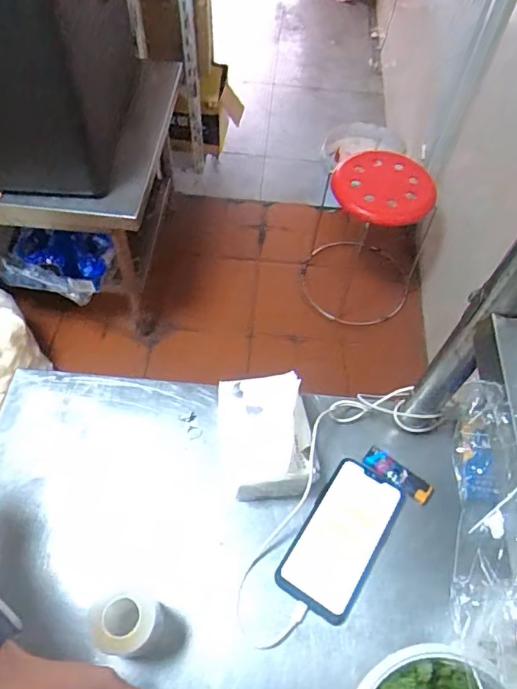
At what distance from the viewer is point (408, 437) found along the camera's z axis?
625mm

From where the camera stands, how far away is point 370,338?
5.572 feet

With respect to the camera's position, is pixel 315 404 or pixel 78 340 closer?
pixel 315 404

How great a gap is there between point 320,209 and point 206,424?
1.575m

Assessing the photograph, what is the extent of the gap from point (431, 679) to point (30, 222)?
1.162 metres

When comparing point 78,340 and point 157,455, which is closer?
point 157,455

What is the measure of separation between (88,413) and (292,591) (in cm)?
30.4

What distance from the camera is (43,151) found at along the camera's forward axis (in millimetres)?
1096

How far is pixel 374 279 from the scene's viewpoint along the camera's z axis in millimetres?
1872

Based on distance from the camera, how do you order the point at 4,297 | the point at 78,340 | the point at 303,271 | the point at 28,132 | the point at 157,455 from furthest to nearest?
1. the point at 303,271
2. the point at 78,340
3. the point at 4,297
4. the point at 28,132
5. the point at 157,455

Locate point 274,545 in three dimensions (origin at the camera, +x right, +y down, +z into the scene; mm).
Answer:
(17, 208, 540)

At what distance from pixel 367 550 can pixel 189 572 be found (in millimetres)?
186

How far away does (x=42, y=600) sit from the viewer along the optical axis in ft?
1.686

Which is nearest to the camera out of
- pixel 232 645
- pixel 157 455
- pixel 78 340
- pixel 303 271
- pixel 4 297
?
pixel 232 645

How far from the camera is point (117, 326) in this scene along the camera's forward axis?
65.42 inches

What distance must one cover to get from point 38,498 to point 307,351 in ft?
3.891

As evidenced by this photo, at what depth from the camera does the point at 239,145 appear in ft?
8.808

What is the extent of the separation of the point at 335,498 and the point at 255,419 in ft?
0.399

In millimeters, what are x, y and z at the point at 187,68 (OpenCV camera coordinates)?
(-237, -925, 1752)

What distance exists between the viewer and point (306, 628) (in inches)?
19.75

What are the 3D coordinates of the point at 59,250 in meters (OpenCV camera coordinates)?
(-0.535, -0.252, 1.399)

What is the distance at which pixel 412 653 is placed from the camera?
446mm
